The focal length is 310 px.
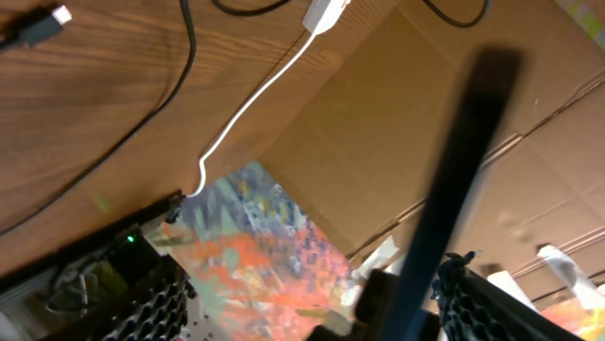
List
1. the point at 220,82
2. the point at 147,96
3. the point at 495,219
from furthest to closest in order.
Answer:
the point at 495,219, the point at 220,82, the point at 147,96

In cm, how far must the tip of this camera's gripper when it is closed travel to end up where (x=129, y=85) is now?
25.1

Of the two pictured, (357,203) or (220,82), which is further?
(357,203)

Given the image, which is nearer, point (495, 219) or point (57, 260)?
point (57, 260)

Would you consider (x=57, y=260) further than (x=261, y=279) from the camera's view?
No

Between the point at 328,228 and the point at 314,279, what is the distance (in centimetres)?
23.2

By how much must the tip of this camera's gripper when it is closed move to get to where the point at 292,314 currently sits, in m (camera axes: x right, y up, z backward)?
(-0.040, -0.520, -1.086)

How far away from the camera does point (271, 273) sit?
1.156 metres

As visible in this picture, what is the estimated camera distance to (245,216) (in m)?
1.115

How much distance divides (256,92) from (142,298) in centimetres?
45.7

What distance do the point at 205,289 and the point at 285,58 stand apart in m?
1.118

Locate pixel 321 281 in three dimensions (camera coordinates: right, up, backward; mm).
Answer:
(67, -394, -1094)

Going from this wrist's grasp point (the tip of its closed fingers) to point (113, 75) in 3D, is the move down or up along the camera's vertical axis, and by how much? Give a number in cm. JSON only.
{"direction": "up", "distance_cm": 11.0}

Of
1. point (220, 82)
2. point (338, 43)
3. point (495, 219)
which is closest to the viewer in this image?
point (220, 82)

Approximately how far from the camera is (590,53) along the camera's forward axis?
0.652 m

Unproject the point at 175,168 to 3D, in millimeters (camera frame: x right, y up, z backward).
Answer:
(-211, 5, -507)

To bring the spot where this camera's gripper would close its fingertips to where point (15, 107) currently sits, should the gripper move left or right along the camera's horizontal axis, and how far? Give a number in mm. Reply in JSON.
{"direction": "left", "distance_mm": 189}

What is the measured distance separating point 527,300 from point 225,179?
39.01 inches

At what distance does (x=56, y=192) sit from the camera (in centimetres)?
31.1

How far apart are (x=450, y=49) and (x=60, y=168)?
31.21 inches

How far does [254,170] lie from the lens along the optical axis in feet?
3.442

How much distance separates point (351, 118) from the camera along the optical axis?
34.26 inches

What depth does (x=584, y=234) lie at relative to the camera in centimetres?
75.6

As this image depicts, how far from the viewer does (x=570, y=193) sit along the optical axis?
74.1 centimetres

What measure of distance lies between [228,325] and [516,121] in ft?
4.218

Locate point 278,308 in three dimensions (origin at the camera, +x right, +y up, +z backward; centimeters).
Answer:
(-9.7, -53.4, -119.3)

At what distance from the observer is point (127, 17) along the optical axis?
20.9 cm
